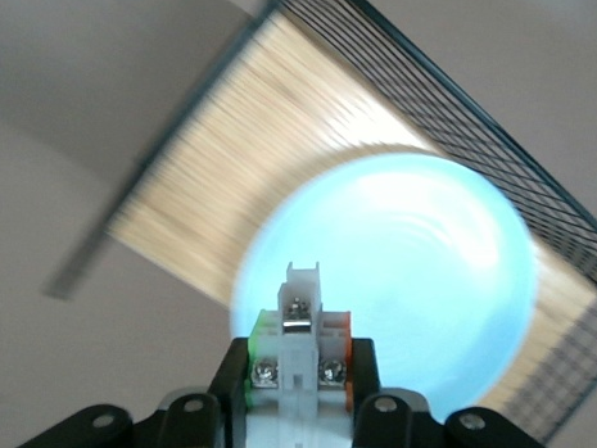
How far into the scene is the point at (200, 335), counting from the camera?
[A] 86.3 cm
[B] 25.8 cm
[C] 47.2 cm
C
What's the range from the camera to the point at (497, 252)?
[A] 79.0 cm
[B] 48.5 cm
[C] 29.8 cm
C
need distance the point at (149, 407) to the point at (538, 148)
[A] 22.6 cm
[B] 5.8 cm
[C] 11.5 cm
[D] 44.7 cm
D
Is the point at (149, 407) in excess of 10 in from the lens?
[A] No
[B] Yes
B
